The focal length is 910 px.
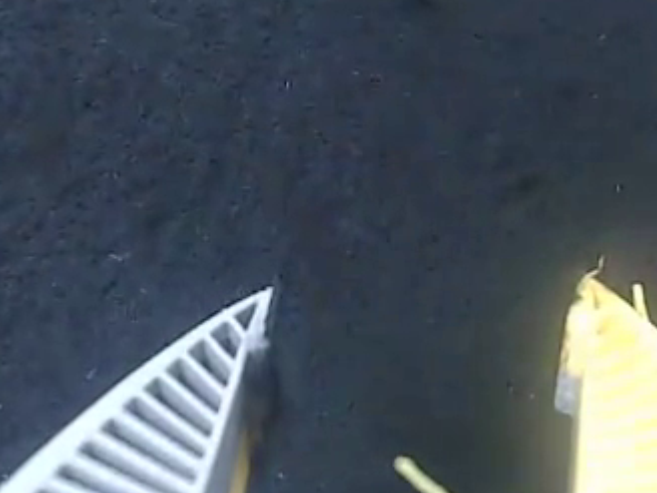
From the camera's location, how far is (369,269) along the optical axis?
20.7 cm

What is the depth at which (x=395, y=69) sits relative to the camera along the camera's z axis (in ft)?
0.776

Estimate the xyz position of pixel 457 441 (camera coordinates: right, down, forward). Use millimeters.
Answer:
(26, 40, 188)

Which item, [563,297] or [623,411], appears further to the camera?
[563,297]

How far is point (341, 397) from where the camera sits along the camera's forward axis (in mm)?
191

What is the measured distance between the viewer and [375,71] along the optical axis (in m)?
0.236

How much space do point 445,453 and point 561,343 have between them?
36mm

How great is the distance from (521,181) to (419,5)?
0.062 m

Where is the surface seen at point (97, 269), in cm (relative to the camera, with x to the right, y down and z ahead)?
(-5.0, 0.5, 20.3)

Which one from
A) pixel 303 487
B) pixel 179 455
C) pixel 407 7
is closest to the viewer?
pixel 179 455

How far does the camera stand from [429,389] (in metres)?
0.193

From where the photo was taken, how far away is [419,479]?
0.183 meters

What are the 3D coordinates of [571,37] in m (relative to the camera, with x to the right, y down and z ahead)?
(0.067, -0.058, 0.245)

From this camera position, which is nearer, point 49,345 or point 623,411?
point 623,411

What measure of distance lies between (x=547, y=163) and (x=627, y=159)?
21 millimetres

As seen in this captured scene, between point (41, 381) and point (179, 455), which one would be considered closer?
point (179, 455)

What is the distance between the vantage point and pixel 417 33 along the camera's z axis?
9.57 inches

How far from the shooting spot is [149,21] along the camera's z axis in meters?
0.239

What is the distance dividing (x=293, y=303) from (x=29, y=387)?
5.6 centimetres

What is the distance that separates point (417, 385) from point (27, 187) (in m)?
0.099

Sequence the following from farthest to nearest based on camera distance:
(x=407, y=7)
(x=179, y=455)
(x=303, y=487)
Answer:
1. (x=407, y=7)
2. (x=303, y=487)
3. (x=179, y=455)

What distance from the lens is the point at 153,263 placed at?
0.670 ft

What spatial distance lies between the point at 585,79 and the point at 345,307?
3.71 inches
